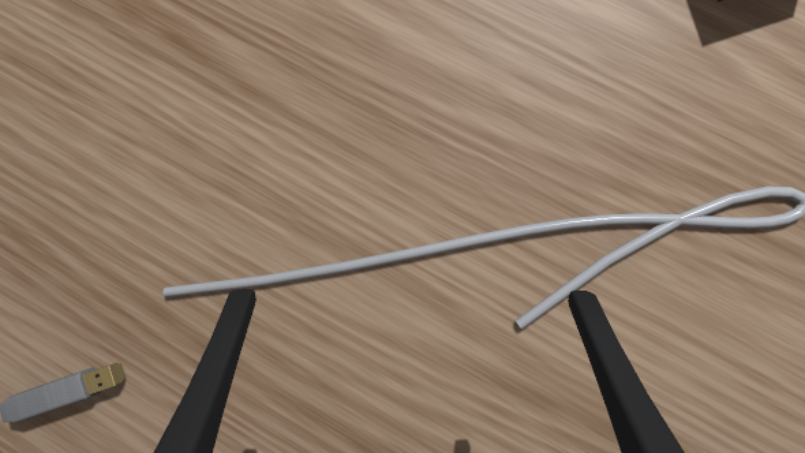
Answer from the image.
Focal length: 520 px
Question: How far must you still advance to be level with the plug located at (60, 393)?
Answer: ~4.6 cm

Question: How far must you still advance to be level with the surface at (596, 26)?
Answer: ~11.4 cm

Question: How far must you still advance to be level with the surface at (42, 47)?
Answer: ~13.7 cm

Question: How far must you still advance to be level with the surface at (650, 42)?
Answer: ~10.8 cm

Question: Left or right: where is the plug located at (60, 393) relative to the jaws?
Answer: Left

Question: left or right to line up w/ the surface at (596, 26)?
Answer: Right

